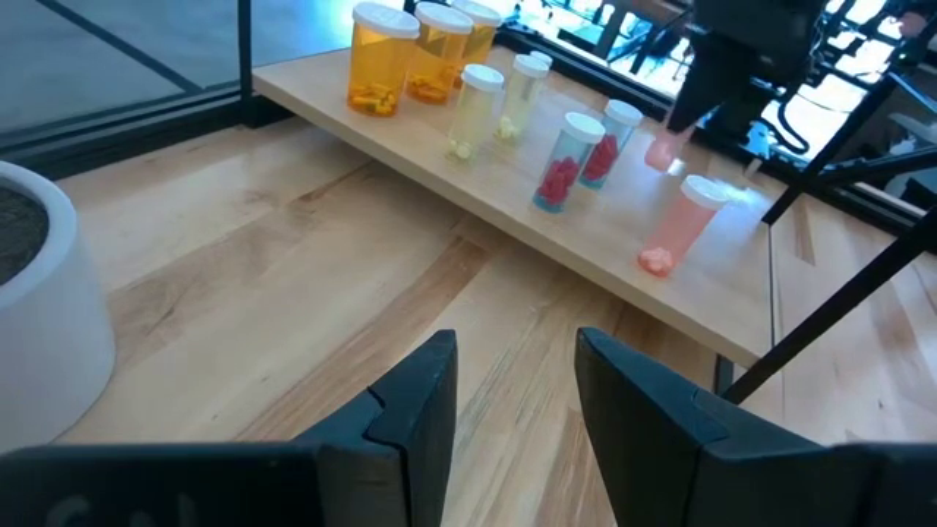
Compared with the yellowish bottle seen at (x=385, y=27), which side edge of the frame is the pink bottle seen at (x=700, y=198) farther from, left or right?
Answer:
left
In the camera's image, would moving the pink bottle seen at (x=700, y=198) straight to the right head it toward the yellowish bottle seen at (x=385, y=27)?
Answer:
no
